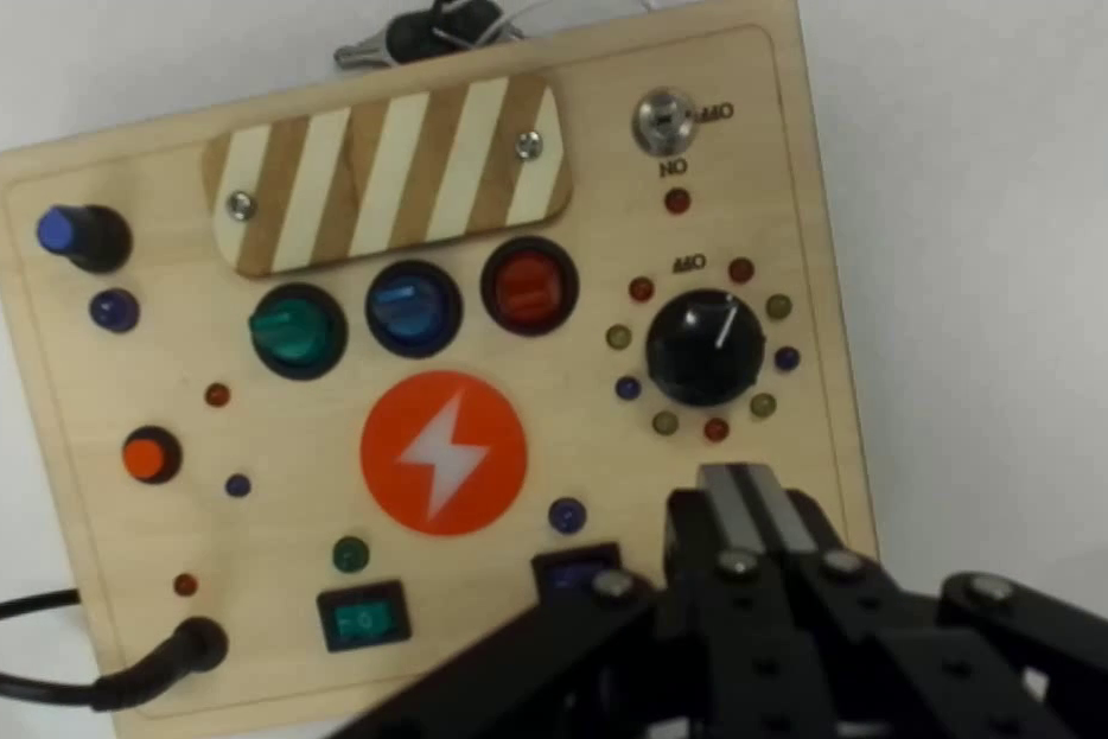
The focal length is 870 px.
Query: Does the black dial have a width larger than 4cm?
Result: No
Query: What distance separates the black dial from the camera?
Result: Approximately 19.2cm
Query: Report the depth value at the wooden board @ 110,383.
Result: Approximately 21.1cm
